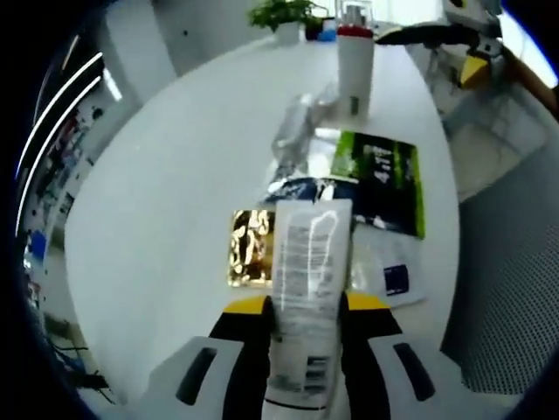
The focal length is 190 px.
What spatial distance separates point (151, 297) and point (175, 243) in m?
0.07

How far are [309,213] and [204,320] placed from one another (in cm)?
12.7

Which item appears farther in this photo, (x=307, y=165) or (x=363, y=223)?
(x=307, y=165)

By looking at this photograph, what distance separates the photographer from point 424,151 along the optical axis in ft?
0.58

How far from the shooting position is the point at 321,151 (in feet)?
0.62

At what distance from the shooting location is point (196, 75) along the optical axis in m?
0.56

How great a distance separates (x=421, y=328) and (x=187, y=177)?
11.68 inches

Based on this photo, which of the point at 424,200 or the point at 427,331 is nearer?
the point at 427,331

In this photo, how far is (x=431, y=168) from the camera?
16.6 cm

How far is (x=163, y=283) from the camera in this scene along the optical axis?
144 mm

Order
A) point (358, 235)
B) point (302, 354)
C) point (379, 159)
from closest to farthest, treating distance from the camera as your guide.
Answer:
point (302, 354) < point (358, 235) < point (379, 159)

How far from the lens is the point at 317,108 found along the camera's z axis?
0.674ft

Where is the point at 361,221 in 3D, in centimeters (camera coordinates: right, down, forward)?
(5.2, 0.5, 14.5)

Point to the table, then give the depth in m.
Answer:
(157,192), 0.206 m

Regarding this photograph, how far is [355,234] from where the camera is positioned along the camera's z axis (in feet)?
0.47

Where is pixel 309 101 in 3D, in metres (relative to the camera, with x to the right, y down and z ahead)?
(0.016, -0.146, 0.205)

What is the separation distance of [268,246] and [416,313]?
0.13m

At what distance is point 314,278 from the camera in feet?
0.36
